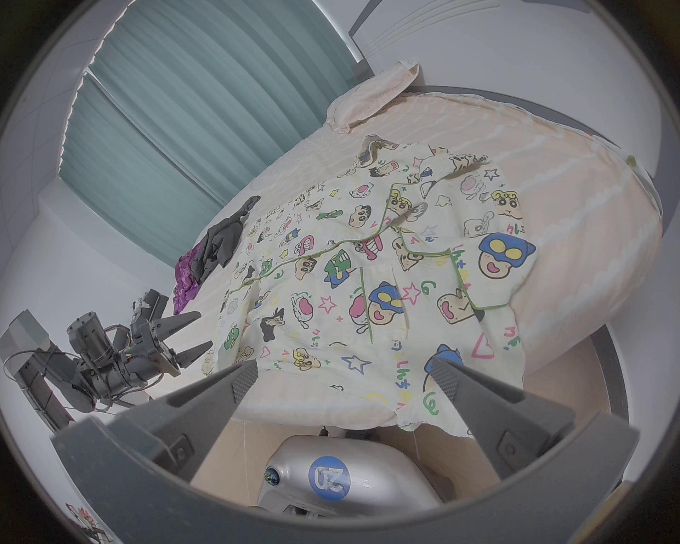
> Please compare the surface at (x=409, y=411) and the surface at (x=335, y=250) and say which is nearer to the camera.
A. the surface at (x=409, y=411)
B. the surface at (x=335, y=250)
A
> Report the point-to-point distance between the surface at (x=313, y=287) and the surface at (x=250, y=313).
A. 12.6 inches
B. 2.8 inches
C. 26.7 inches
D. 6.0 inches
D
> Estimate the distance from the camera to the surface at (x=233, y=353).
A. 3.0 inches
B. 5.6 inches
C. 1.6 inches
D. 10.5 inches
D
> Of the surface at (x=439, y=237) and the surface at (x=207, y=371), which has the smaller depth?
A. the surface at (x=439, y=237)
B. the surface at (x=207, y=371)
A
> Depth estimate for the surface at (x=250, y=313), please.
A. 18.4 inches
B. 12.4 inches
B
